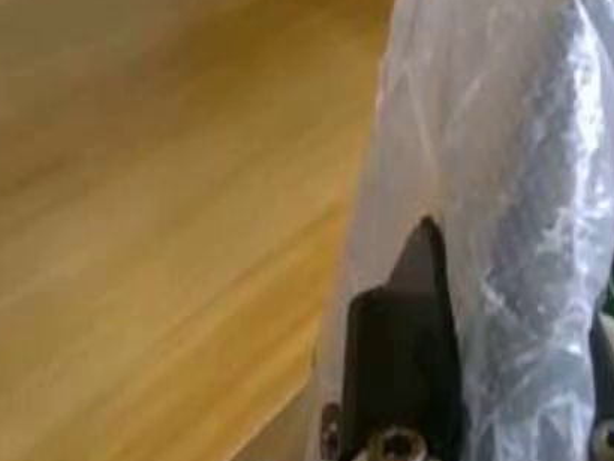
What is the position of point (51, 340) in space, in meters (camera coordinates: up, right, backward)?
(-0.042, -0.126, -0.381)

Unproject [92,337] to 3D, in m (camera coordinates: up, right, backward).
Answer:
(-0.042, -0.108, -0.387)

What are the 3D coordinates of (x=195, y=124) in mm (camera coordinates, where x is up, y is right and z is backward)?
(51, -70, -491)

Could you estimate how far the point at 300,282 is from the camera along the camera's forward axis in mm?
434

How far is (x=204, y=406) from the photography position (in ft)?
1.232

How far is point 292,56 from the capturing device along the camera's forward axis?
1.796 feet

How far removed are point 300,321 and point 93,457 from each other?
0.406ft

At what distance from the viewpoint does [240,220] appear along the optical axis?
1.480ft

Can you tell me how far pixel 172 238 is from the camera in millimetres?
433

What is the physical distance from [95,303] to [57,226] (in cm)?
4.6

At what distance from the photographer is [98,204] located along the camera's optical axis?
436mm

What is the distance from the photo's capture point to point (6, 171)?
1.435 feet

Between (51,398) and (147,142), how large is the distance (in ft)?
0.495

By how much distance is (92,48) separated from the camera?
1.675ft

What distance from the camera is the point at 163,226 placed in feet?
1.431
